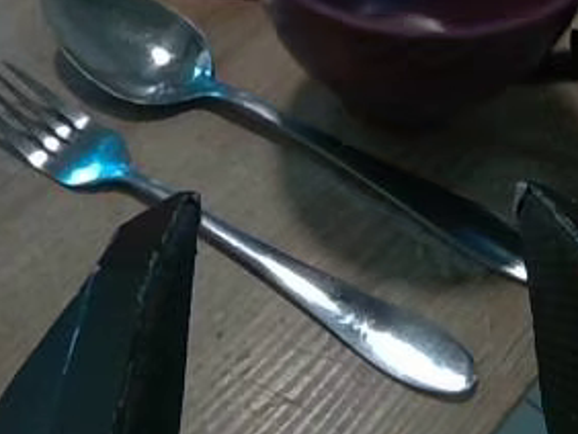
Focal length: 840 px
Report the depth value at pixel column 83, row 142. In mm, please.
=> 278
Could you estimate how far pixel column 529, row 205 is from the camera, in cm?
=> 10.9
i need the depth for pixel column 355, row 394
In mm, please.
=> 232
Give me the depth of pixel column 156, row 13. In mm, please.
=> 301
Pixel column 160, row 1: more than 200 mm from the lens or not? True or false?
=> true
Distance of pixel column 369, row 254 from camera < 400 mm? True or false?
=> true
